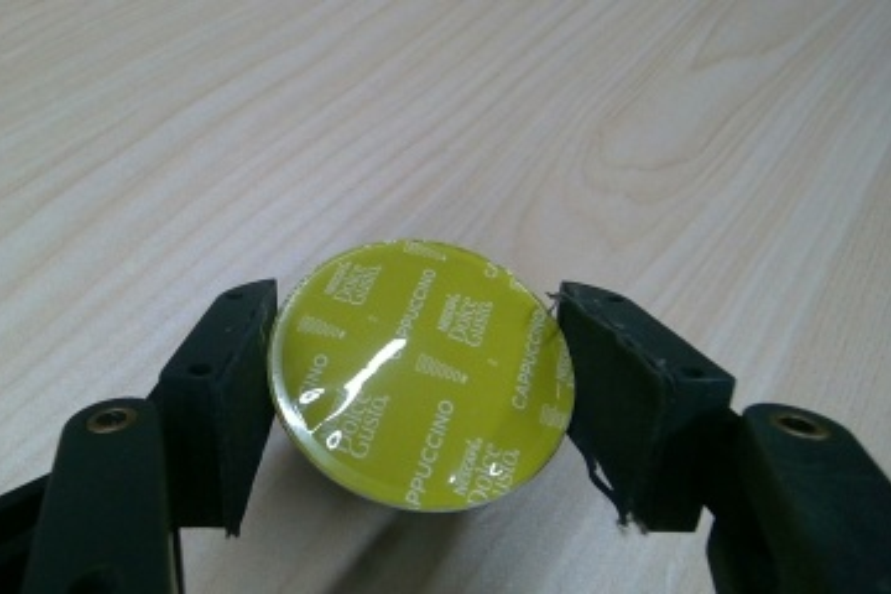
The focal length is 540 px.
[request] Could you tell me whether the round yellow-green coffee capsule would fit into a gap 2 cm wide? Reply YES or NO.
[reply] NO
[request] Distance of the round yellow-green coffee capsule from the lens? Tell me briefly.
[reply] 8.1 cm, roughly.
